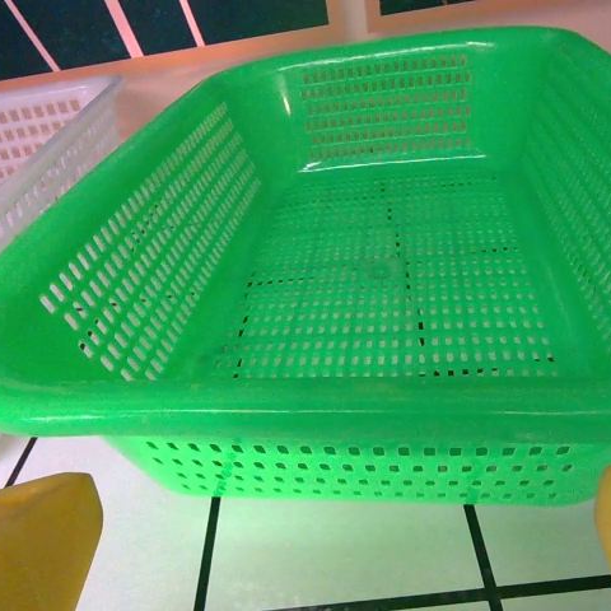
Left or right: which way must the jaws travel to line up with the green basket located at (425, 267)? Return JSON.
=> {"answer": "right"}
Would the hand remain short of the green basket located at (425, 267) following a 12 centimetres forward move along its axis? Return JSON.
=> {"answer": true}
